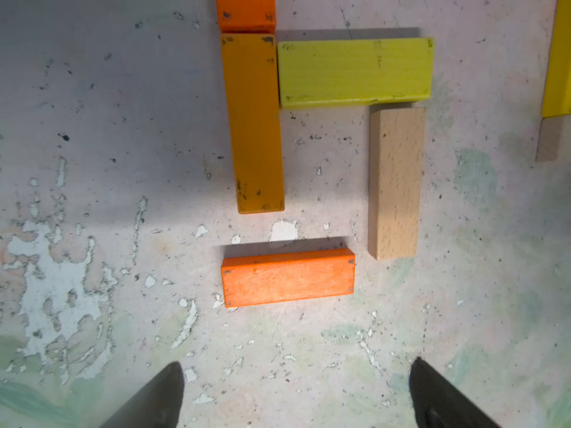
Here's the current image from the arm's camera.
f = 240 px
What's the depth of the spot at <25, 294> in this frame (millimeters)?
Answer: That's 156 mm.
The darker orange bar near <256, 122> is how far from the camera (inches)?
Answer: Roughly 5.4 in.
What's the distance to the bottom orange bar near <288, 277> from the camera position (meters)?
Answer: Around 0.157 m.
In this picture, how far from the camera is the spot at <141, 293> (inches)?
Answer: Around 6.4 in.
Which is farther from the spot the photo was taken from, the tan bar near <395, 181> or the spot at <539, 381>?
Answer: The spot at <539, 381> lies farther out.
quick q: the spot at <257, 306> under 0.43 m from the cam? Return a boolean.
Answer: True
